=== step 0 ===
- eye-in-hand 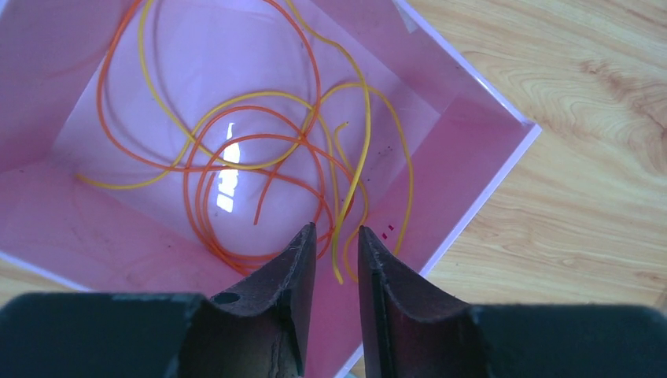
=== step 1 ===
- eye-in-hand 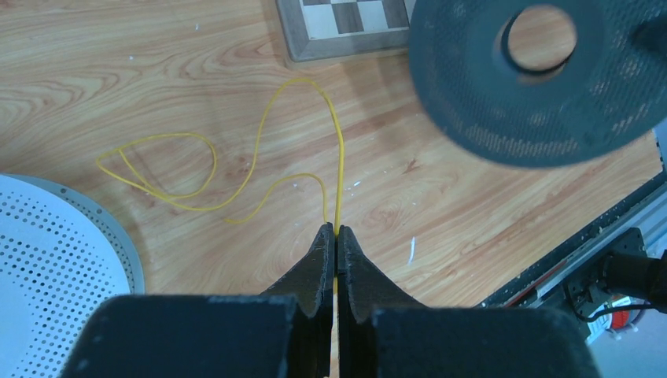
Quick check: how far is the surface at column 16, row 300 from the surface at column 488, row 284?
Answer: 47.1 cm
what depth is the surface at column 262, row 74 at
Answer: 33.9 cm
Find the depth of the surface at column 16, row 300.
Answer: 21.2 cm
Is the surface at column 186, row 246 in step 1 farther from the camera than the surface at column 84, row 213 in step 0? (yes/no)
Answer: Yes
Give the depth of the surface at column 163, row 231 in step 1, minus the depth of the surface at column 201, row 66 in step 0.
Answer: 13.6 cm
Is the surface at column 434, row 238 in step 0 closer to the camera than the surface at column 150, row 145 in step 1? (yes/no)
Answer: Yes
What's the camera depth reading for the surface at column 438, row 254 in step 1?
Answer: 41.9 cm
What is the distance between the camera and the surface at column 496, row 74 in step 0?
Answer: 20.2 cm
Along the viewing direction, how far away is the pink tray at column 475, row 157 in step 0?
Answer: 15.2 cm
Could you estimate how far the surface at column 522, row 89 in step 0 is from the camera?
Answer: 20.8 cm
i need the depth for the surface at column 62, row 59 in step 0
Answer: 13.1 cm
